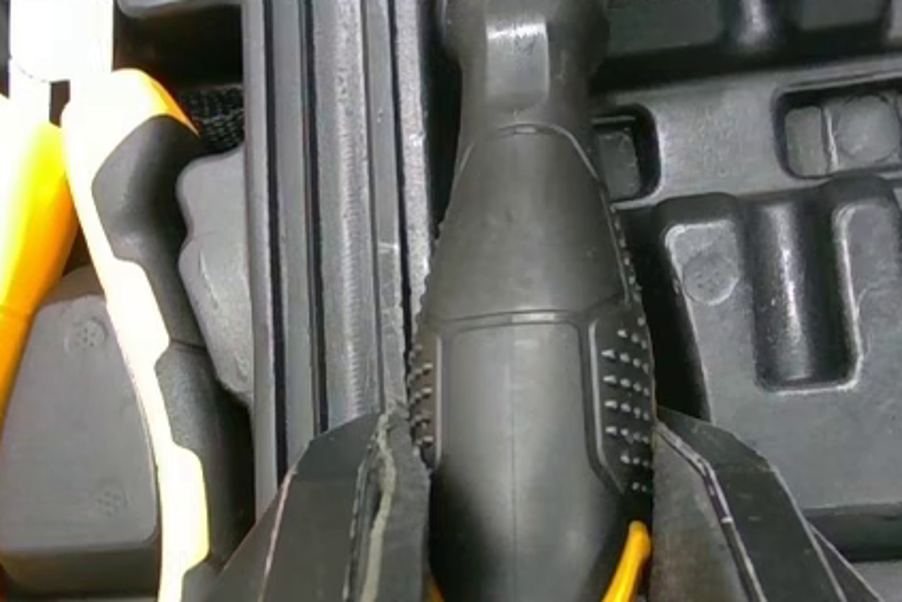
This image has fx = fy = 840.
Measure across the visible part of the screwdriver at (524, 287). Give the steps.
Real span ≈ 2.3 cm
Edges: (429, 287), (636, 287)
Span in pixels = 636 - 429 = 207 px
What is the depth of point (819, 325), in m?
0.113
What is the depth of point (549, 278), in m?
0.087
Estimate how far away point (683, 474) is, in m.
0.080
